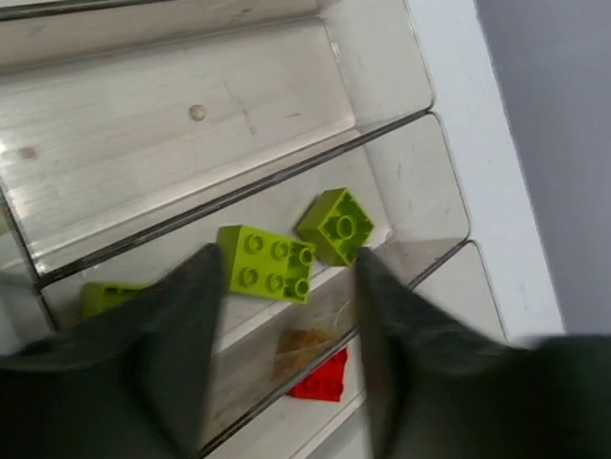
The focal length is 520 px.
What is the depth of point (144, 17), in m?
0.21
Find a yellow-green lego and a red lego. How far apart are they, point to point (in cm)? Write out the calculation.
Yellow-green lego: at (266, 265), depth ≈ 25.3 cm
Red lego: at (321, 384), depth ≈ 26.3 cm
Offset in the image plane ≈ 6.8 cm
Depth offset = 26.3 − 25.3 = 1.0 cm
Total distance = √(offset in the image plane² + depth offset²) = √(6.8² + 1.0²) = 6.9 cm
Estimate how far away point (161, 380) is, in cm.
8.9
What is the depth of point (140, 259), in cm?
23.4
